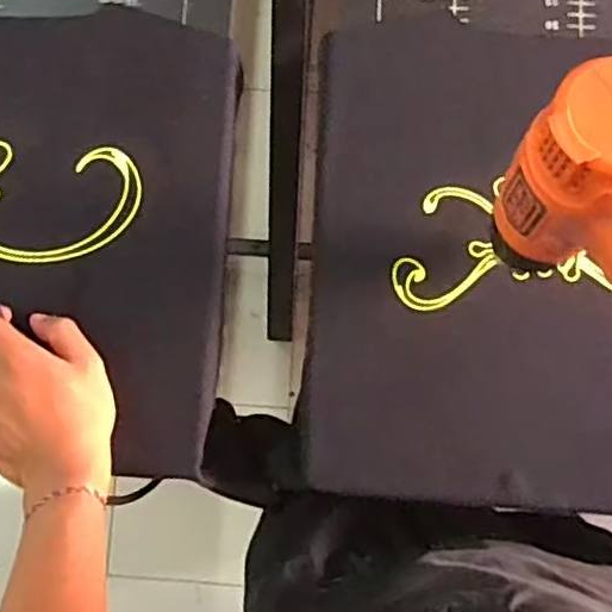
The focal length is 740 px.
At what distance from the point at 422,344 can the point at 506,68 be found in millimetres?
228

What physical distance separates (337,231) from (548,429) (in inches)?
8.09

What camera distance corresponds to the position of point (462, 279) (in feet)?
1.82

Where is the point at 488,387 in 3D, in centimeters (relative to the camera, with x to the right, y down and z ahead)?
(13.2, 5.6, 55.4)

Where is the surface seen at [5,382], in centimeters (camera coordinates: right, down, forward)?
(-19.7, 4.8, 48.6)

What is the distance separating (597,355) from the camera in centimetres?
54.8

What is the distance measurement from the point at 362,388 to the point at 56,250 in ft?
0.82

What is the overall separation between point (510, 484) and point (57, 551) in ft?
1.00

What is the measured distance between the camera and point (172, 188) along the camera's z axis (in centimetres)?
55.5

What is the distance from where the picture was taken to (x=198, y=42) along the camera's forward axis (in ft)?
1.83

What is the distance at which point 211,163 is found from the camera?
55.9 cm

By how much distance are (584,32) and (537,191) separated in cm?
27.3

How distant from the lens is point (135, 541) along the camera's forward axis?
1370 millimetres

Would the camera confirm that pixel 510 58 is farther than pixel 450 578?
Yes

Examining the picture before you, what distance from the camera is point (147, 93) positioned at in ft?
1.85

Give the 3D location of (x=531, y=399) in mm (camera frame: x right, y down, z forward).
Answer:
(162, 64, 553)

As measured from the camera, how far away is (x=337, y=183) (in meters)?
0.55

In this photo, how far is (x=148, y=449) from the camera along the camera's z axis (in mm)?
541

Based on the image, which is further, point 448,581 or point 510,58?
point 510,58

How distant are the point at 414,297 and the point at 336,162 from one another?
0.383ft

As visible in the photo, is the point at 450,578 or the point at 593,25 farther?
the point at 593,25
